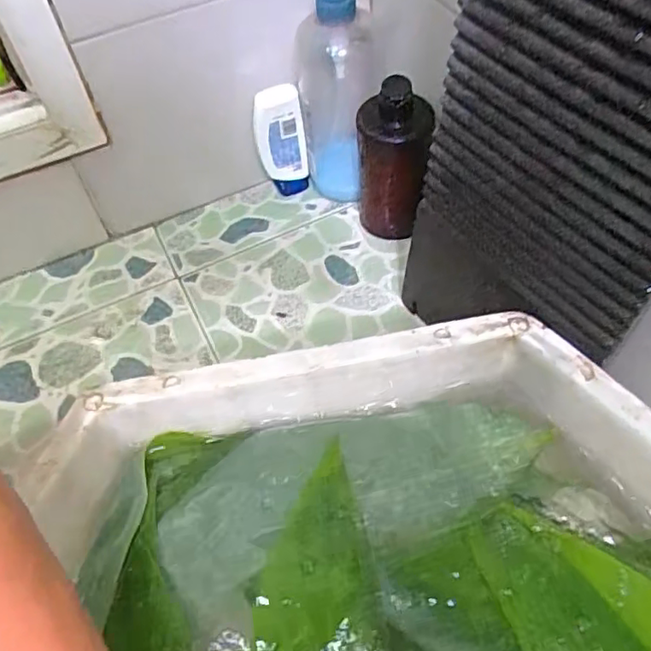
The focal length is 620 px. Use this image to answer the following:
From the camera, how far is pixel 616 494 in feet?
1.419

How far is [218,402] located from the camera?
445 millimetres

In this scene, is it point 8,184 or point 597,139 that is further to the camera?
point 8,184

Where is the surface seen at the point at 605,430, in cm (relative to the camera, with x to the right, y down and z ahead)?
(18.7, 7.0, 41.2)

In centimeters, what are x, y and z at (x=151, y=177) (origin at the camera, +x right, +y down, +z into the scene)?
(-18.4, -15.7, 65.3)

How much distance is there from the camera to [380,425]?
1.533 ft

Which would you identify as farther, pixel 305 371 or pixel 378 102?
pixel 378 102

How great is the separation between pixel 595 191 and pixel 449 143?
122 mm

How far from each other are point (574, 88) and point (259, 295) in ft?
1.210

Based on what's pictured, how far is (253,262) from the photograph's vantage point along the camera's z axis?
65.8 centimetres

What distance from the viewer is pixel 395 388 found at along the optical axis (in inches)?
18.28

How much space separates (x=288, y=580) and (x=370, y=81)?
1.522 feet

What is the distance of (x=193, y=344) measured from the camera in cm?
60.3

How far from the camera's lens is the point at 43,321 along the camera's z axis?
0.634 metres

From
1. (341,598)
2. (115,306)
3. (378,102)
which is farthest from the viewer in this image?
(115,306)

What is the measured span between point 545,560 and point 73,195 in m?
0.543

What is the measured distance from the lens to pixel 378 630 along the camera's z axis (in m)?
0.385

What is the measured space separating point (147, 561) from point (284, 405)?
5.53 inches

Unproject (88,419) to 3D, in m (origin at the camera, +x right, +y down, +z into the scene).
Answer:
(-0.164, 0.065, 0.428)

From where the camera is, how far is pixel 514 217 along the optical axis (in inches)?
16.97

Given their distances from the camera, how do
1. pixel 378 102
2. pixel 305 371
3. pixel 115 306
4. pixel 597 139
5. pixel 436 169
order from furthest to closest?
pixel 115 306 → pixel 378 102 → pixel 436 169 → pixel 305 371 → pixel 597 139

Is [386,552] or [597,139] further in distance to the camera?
[386,552]

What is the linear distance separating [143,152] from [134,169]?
2.1 centimetres
